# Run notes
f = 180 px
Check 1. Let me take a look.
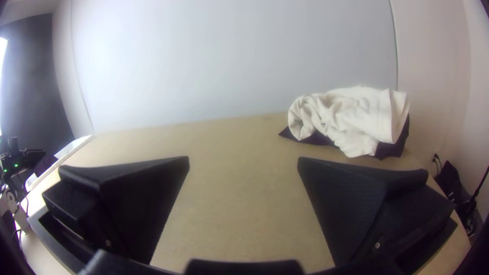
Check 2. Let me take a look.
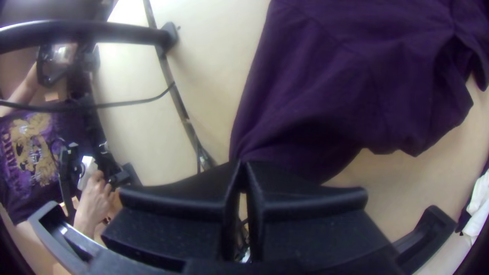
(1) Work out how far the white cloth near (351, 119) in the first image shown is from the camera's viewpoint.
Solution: It's 0.258 m away.
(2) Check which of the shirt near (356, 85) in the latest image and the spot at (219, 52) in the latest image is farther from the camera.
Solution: The spot at (219, 52) in the latest image sits farther back.
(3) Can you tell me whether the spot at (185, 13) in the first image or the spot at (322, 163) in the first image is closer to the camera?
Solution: The nearer one is the spot at (322, 163) in the first image.
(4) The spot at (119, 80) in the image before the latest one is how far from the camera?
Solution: Approximately 0.716 m.
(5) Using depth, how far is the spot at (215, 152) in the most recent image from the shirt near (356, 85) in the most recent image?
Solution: They're about 0.207 m apart.
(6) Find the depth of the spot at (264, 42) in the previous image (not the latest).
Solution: It's 0.580 m away.
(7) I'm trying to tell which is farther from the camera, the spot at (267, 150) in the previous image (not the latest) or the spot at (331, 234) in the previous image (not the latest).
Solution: The spot at (267, 150) in the previous image (not the latest) lies farther out.
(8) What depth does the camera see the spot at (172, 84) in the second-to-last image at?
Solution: 0.684 m from the camera.
